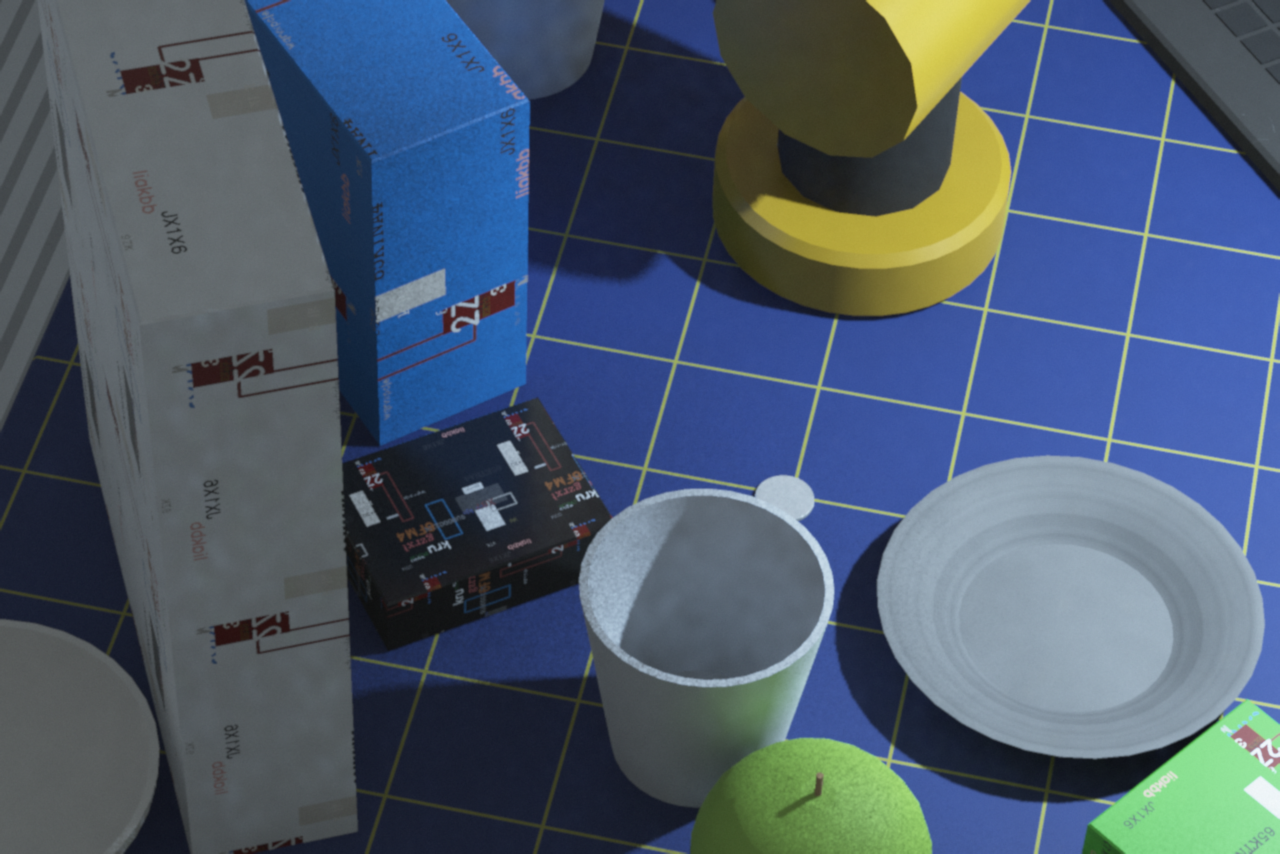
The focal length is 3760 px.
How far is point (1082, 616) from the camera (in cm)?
139.1
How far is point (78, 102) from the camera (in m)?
1.174
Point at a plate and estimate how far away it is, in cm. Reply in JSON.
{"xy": [1070, 606], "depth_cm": 139.4}
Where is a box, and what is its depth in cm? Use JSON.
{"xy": [466, 522], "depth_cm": 138.1}
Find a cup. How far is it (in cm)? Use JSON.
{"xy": [702, 621], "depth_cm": 135.3}
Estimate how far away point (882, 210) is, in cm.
148.1
